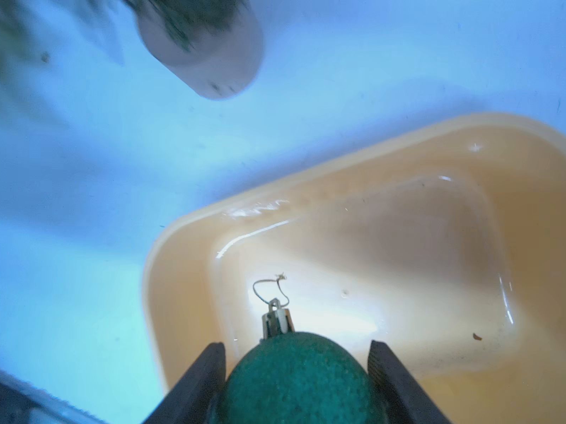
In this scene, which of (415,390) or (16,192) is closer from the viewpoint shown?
(415,390)

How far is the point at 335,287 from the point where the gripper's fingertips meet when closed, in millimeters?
100

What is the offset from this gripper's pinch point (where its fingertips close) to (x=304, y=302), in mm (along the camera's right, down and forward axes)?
(16, 14, 95)

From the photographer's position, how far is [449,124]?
138 millimetres

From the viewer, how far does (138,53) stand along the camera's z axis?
222 millimetres

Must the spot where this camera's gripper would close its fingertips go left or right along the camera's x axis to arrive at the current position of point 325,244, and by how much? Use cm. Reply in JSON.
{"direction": "right", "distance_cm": 3.2}

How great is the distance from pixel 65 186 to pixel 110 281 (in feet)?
0.344

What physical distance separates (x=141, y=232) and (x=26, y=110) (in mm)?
183

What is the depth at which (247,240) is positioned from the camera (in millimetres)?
197

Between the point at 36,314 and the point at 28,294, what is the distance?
2.2cm

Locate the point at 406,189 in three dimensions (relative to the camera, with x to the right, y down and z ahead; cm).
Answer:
(9.1, -1.5, 18.0)

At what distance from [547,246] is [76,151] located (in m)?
0.381

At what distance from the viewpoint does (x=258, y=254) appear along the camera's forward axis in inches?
7.67

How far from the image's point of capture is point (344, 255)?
185mm

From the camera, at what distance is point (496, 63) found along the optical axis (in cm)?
17.5

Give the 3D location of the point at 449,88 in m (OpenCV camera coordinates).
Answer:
(0.120, -0.083, 0.179)

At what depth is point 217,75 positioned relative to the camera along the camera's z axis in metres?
0.173

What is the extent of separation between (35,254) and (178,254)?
20.6 centimetres

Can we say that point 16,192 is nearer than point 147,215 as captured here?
No

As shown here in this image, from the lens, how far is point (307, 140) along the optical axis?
194mm

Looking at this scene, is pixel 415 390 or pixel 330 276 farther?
pixel 330 276

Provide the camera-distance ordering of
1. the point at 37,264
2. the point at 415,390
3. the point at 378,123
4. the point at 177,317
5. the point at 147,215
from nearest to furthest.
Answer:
1. the point at 415,390
2. the point at 177,317
3. the point at 378,123
4. the point at 147,215
5. the point at 37,264

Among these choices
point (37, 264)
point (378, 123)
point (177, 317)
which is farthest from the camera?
point (37, 264)

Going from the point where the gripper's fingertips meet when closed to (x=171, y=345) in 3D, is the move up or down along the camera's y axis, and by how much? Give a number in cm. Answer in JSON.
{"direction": "down", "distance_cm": 3.2}

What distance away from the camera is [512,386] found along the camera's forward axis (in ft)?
0.512

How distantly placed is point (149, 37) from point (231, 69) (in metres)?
0.054

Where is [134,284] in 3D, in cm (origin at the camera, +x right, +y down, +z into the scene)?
(-14.4, 6.6, 22.3)
